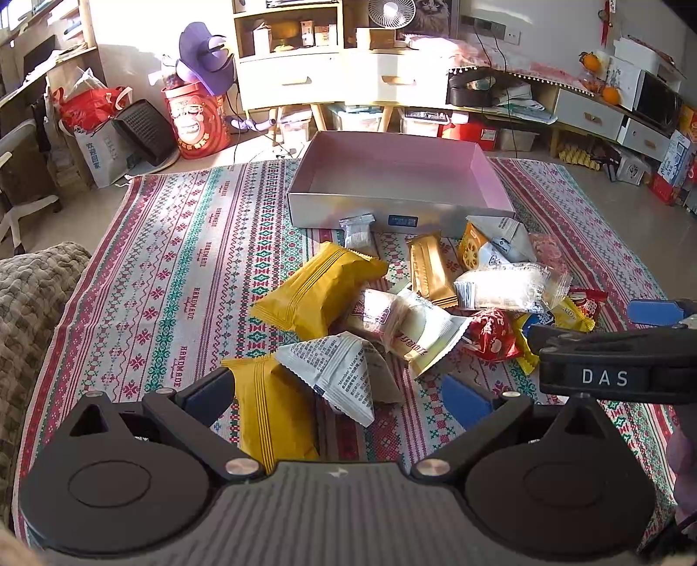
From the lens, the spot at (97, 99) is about 0.922m away.
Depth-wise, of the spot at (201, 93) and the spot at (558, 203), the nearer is the spot at (558, 203).
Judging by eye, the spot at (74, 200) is 1.134m from the camera.
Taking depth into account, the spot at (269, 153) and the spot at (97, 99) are 0.885m apart.
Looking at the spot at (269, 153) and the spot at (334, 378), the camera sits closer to the spot at (334, 378).
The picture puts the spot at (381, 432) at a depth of 0.215m.
